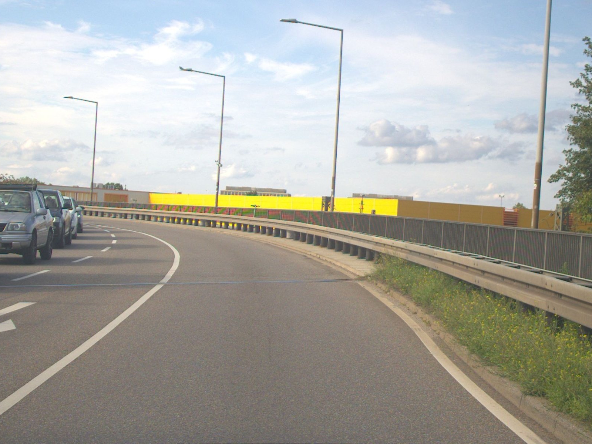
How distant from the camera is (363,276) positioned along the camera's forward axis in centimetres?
2535

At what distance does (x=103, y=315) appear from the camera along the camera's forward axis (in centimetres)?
1643

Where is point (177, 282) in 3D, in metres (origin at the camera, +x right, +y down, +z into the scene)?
(-2.13, 1.08, 22.60)

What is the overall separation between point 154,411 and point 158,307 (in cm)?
851

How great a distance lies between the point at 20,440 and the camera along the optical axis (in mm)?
7977

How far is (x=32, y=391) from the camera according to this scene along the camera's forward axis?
993cm

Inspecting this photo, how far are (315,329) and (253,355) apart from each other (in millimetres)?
2451

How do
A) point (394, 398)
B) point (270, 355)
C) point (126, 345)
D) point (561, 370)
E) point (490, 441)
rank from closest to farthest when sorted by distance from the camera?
point (490, 441) → point (561, 370) → point (394, 398) → point (270, 355) → point (126, 345)

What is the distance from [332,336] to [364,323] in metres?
1.60

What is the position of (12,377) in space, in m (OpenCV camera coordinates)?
(-2.40, 1.31, 10.68)

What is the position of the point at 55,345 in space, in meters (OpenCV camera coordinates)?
(-2.47, 1.27, 13.01)

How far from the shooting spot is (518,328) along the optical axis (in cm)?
1091

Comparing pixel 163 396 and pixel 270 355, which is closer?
pixel 163 396

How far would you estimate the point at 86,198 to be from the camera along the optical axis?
4466cm

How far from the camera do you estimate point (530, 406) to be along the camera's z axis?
30.4 ft

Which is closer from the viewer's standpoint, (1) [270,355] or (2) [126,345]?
(1) [270,355]

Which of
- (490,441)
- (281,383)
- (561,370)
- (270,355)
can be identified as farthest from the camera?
(270,355)

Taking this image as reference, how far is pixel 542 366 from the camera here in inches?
357

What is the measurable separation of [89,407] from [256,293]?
11112mm

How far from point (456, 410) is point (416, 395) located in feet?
2.65

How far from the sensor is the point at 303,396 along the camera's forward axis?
9.84m

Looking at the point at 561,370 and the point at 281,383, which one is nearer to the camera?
the point at 561,370

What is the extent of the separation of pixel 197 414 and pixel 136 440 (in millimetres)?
936
